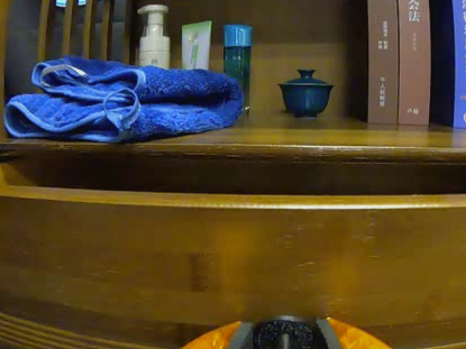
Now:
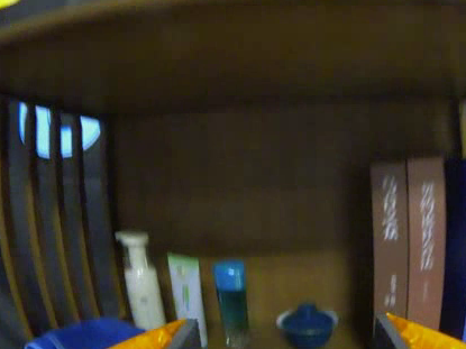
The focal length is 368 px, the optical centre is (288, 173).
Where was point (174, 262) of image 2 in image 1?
[188, 29]
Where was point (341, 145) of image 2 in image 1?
out of view
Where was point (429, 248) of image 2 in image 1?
[415, 4]
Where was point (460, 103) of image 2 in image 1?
out of view
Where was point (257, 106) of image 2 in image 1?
out of view
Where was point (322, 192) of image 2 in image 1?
out of view
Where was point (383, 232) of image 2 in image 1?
out of view
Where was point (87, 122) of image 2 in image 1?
out of view
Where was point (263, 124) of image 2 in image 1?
out of view
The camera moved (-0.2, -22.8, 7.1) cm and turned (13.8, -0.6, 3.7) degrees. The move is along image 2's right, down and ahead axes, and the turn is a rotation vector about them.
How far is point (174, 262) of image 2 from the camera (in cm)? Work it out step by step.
Same point in image 1: (188, 29)
Lens distortion: too large to triangulate
Estimated depth ~ 43.5 cm
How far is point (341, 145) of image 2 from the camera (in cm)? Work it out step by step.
Same point in image 1: out of view, so can't triangulate
Estimated depth ~ 51.3 cm
